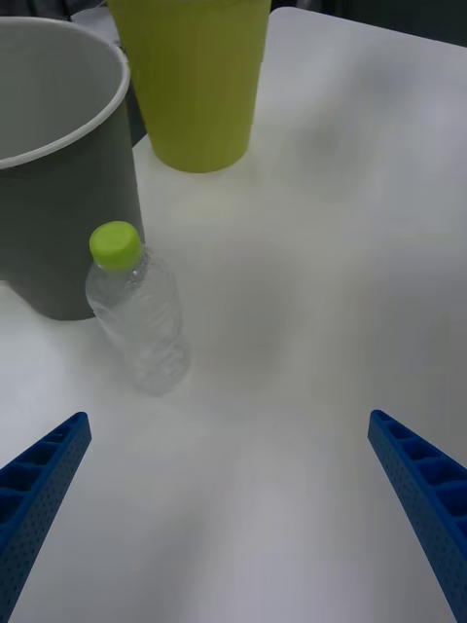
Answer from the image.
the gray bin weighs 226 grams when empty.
Between the bottle at (141, 316) and the gray bin at (58, 196), how far is it? 110 mm
Report the depth value at the green bin at (195, 89). 462 mm
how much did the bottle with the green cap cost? i can't tell the bottle's price from the photo.
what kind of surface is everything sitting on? a smooth white surface
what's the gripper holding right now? nothing, it's open and empty
How far is the surface at (341, 211) to the green bin at (195, 89)? 252 mm
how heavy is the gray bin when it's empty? the gray bin weighs 226 grams when empty.
